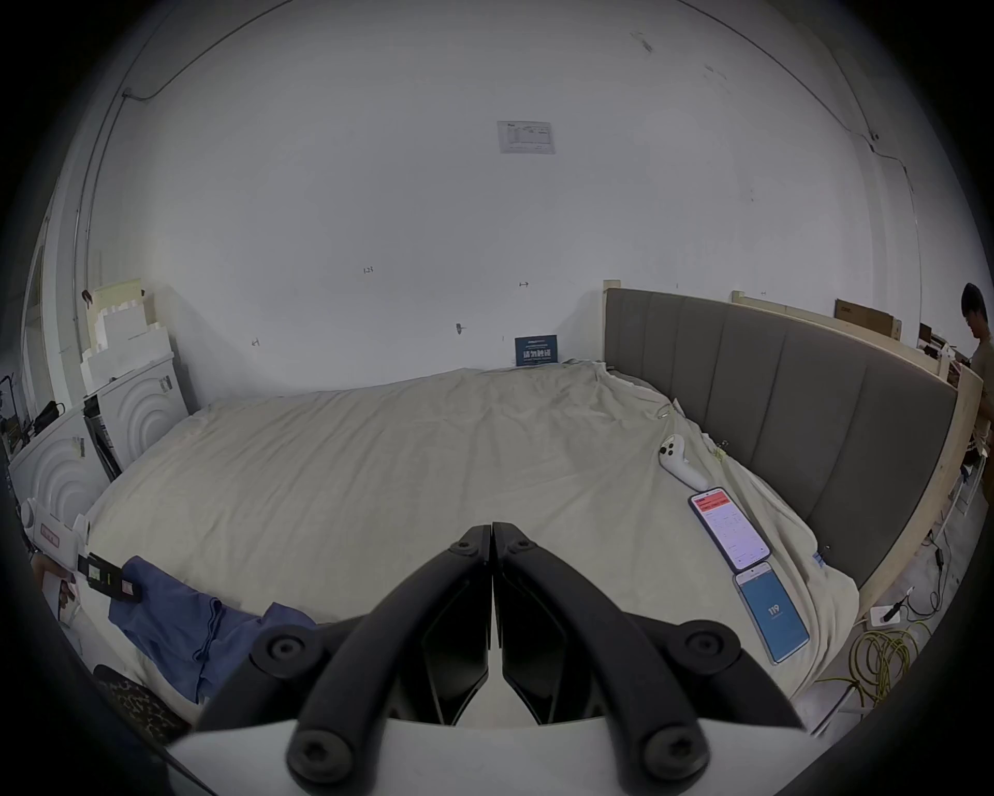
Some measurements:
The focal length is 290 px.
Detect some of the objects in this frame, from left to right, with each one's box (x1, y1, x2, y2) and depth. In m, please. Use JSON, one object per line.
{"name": "dark blue sign", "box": [515, 335, 558, 366], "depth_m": 1.210}
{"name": "white game controller", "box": [659, 434, 709, 492], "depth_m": 0.476}
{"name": "smartphone", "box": [689, 488, 770, 573], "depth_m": 0.338}

